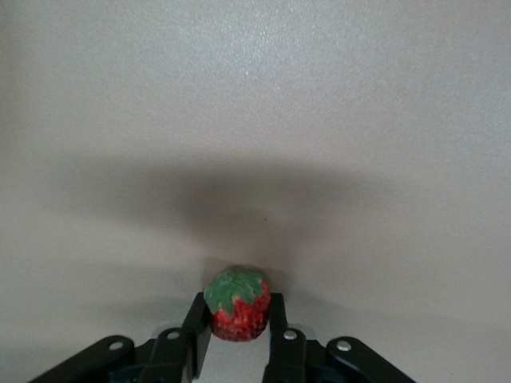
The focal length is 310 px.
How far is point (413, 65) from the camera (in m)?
0.133
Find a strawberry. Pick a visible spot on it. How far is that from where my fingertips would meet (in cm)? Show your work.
Where the fingertips would meet: at (238, 311), depth: about 16.4 cm
Strawberry: at (237, 303), depth: about 13.7 cm
Forward = object depth - fingertip depth = 13.7 - 16.4 = -2.7 cm
Right of the fingertips: about 0.1 cm
Down from the fingertips: about -1.4 cm
Total distance = sqrt(forward^2 + right^2 + down^2) = sqrt((-2.7)^2 + 0.1^2 + (-1.4)^2) = 3.0 cm
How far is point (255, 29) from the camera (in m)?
0.128
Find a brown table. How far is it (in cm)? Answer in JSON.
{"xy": [255, 120], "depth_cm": 13.7}
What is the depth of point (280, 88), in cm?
13.4
